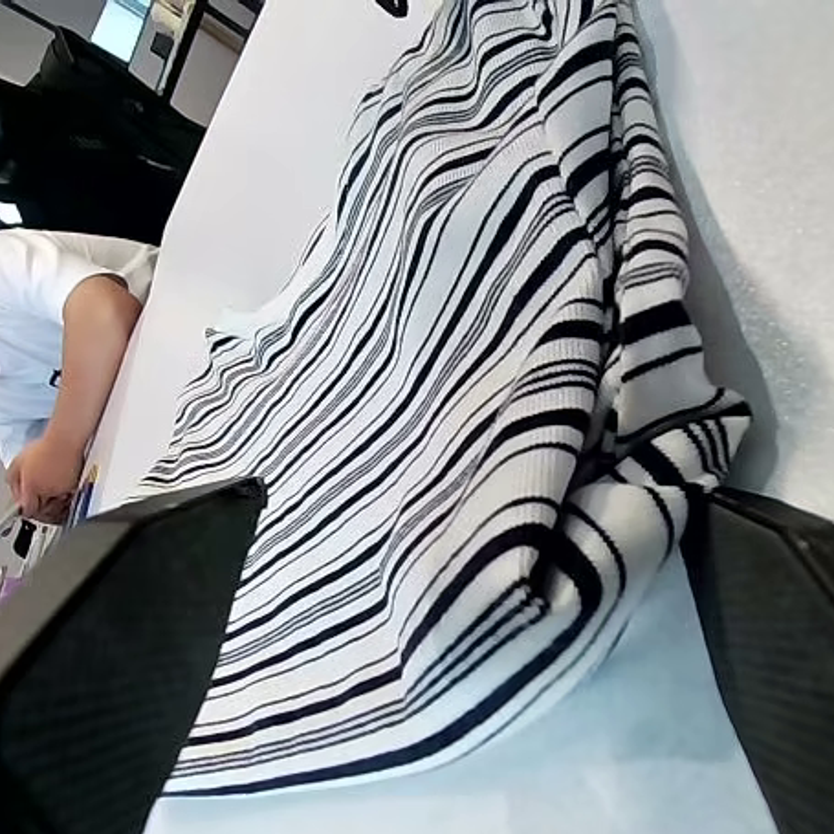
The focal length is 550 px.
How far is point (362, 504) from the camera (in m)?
0.18
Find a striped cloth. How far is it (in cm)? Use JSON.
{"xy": [473, 407], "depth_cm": 14.2}
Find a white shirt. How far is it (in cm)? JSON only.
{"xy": [6, 283], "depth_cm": 84.7}
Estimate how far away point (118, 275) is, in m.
0.85
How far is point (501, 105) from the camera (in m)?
0.17
